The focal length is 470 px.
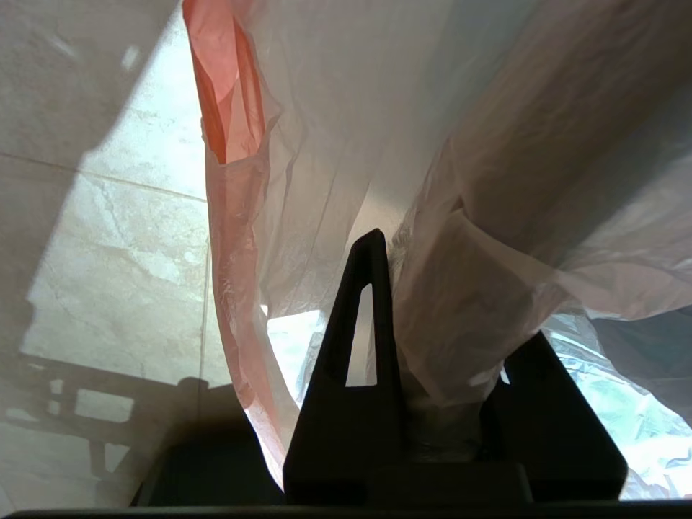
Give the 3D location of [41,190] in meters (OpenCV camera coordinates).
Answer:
(-0.250, -0.056, 0.400)

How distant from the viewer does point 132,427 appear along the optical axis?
608 millimetres

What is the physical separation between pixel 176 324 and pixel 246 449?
15.8 cm

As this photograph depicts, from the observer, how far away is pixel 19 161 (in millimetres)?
383

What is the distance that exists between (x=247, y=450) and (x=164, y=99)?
0.368 m

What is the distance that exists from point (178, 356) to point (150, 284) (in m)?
0.102

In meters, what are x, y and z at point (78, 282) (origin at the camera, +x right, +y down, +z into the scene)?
(-0.258, 0.022, 0.467)

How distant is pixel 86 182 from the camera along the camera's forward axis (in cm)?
38.8

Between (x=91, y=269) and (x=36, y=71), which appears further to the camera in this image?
(x=91, y=269)

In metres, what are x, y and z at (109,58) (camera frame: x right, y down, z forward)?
(-0.157, -0.134, 0.322)

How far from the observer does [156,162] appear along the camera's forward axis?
0.372 metres

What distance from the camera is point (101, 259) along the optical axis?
44.4 cm

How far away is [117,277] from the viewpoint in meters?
0.457

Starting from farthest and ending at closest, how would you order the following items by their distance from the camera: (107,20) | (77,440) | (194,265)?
(77,440), (194,265), (107,20)

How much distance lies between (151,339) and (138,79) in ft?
0.913

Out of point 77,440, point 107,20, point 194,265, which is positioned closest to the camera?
point 107,20

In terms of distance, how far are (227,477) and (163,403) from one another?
13.8 cm

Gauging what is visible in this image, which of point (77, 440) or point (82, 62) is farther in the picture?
point (77, 440)

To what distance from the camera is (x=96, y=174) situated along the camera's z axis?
382mm

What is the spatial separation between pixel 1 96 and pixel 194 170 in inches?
5.36

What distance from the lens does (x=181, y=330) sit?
49.3cm

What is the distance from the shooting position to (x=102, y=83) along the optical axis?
0.333 metres
